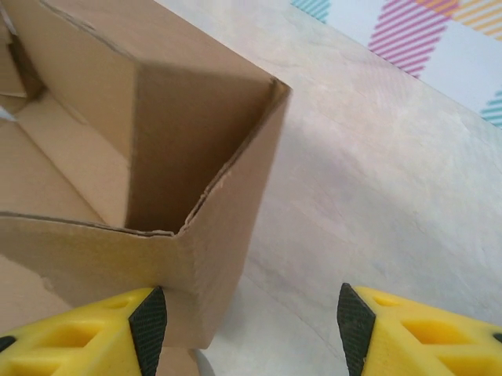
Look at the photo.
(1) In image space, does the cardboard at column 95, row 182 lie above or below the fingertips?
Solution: The cardboard at column 95, row 182 appears above the fingertips in the photo.
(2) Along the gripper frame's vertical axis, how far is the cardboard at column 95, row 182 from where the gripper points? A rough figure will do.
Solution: Move 0.04 m down.
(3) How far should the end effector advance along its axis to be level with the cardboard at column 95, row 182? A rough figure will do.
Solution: Approx. 0.17 m.
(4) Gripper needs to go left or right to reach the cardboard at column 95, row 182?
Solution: The answer is left.
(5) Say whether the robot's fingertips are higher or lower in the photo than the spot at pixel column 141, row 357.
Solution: In the photo, the robot's fingertips appear higher than the spot at pixel column 141, row 357.
